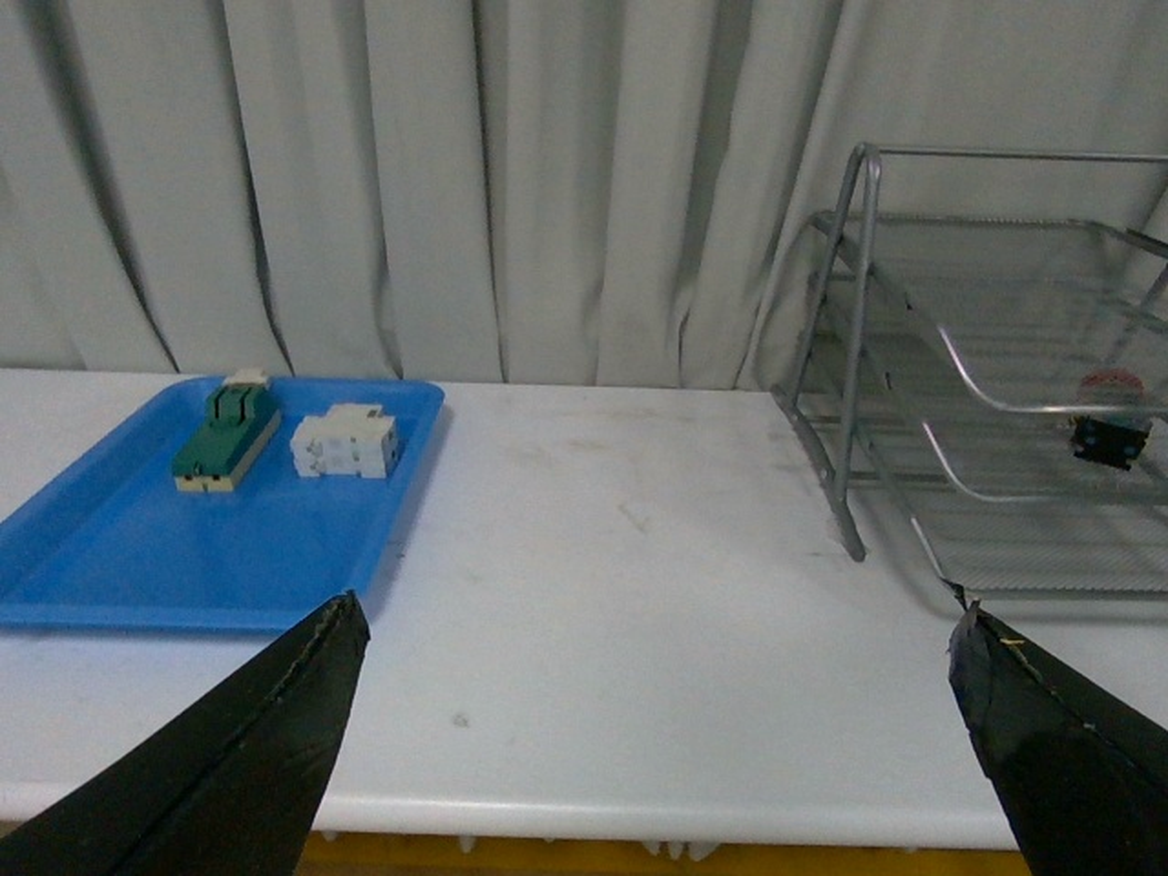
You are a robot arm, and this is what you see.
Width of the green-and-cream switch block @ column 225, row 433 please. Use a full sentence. A grasp on the green-and-cream switch block @ column 225, row 433 requires a jaw opening of about 5.6 cm.
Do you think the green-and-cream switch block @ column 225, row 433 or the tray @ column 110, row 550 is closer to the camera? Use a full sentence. When the green-and-cream switch block @ column 225, row 433 and the tray @ column 110, row 550 are compared by distance to the camera, the closer is the tray.
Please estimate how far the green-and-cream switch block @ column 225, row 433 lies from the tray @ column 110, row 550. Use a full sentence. The estimated distance from the tray @ column 110, row 550 to the green-and-cream switch block @ column 225, row 433 is 13.1 cm.
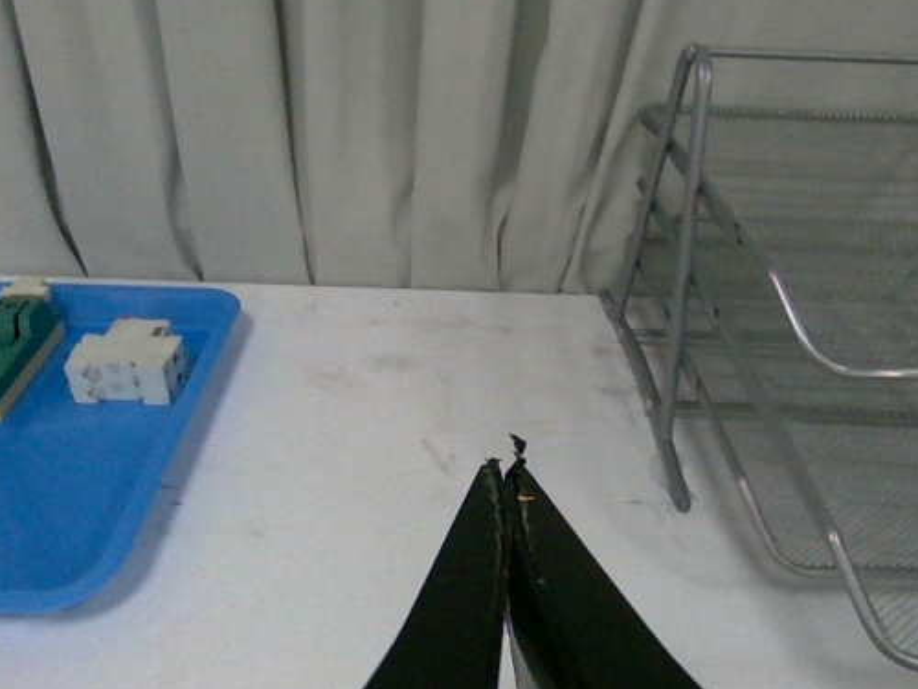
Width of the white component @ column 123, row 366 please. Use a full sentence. A grasp on the white component @ column 123, row 366 requires a jaw opening of about 8.5 cm.
